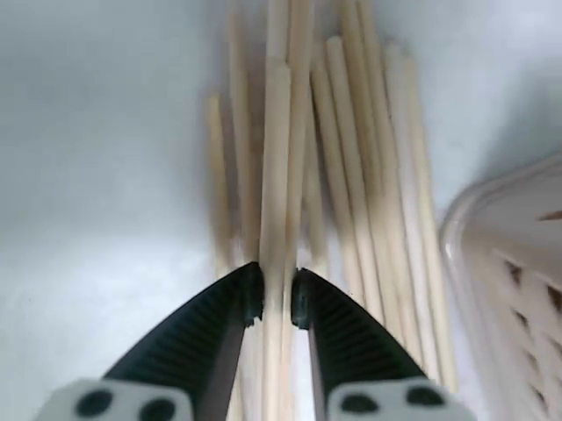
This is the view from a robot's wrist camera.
Input: Taking depth into account, what's the distance between point x=82, y=241 and point x=263, y=75 (cm)? No need to be exact. Number only.
Output: 8
Input: Taking depth into account, what's the distance between point x=306, y=201 and point x=528, y=144 (cm)? No need to be exact. Number only.
Output: 8
Input: Taking depth into account, what's the distance between point x=335, y=124 and point x=134, y=317 (cm)? No need to be exact. Number only.
Output: 9
Input: From the camera, how far is point x=82, y=241 (cm)? No need to be exact. Number only.
Output: 13
Input: Depth reading at point x=134, y=317 (cm)? No need to be exact. Number only.
Output: 14
Input: Give me the range from the camera to point x=335, y=124. Use cm. No need to be exact. Number only.
Output: 13
